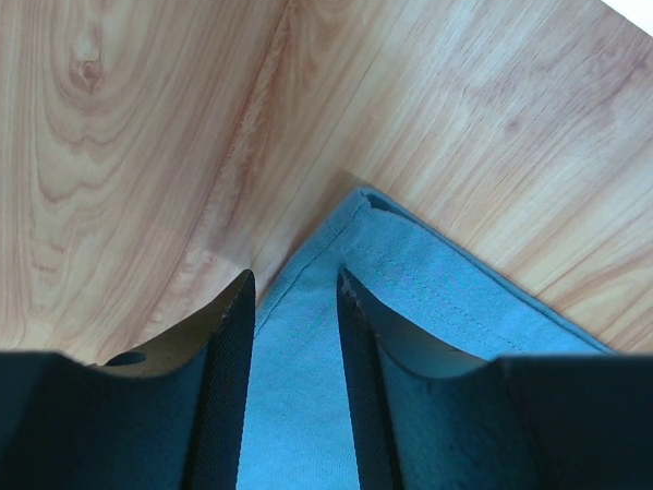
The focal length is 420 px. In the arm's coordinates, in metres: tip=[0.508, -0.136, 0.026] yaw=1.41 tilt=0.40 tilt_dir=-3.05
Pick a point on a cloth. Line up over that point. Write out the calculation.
Cloth: pixel (435, 294)
Spot straight below the gripper: (297, 279)
Offset right in the picture ≈ 0.049 m
Offset up in the picture ≈ -0.003 m
Picture right, in the arm's axes = (cos(yaw), sin(yaw)) = (cos(1.41), sin(1.41)) = (0.160, 0.987)
Picture up, in the arm's axes = (-sin(yaw), cos(yaw)) = (-0.987, 0.160)
Move = offset right · picture right + offset up · picture up = 0.049 · (0.160, 0.987) + (-0.003) · (-0.987, 0.160) = (0.011, 0.048) m
Goal = tip + move = (0.508, -0.136) + (0.011, 0.048) = (0.519, -0.088) m
Length of the move = √(0.011² + 0.048²) = 0.049 m
Lined up to begin with (within 0.02 m)? 0.049 ≥ 0.02, so no
